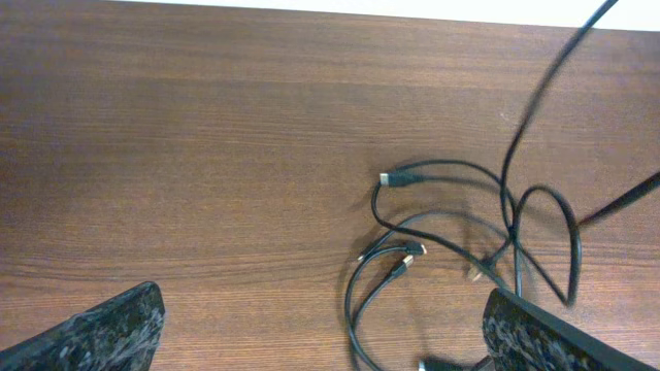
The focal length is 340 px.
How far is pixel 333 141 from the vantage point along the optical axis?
440 mm

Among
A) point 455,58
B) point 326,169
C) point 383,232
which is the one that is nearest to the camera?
point 383,232

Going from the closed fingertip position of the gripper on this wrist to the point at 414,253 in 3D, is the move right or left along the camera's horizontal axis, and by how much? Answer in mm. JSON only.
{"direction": "right", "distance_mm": 97}

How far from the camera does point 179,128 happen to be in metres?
0.42

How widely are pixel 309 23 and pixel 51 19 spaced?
0.37 meters

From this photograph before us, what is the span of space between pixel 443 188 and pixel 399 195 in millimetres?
61

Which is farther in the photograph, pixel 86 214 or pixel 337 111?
pixel 337 111

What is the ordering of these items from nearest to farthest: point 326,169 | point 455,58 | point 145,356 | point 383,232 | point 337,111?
1. point 145,356
2. point 383,232
3. point 326,169
4. point 337,111
5. point 455,58

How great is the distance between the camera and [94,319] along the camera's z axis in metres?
0.07

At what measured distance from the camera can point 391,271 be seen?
375 mm

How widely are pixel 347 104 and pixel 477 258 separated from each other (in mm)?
260

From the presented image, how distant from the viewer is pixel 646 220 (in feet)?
1.44

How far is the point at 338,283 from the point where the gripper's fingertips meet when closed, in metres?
0.28

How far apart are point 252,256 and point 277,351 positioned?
0.10 m

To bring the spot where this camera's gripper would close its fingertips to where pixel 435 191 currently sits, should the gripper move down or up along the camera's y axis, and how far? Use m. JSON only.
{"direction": "up", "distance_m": 0.027}

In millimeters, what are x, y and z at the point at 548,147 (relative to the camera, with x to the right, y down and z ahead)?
(310, -54, 473)

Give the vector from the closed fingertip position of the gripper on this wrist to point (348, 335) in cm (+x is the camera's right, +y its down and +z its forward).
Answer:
(1.9, 12.0, 24.9)

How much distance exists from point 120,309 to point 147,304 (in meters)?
0.01

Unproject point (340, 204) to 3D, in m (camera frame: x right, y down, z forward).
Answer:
(0.012, 0.022, 0.404)

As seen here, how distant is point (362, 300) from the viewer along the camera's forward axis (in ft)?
1.18

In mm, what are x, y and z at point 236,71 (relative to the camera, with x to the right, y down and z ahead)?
(-133, -162, 472)

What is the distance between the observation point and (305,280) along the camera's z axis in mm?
363

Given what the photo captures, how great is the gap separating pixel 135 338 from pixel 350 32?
1.747 feet

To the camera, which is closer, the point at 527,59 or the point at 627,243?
the point at 627,243

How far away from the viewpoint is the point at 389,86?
489mm

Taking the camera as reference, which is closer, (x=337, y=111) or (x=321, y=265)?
(x=321, y=265)

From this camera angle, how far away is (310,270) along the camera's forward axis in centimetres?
36.8
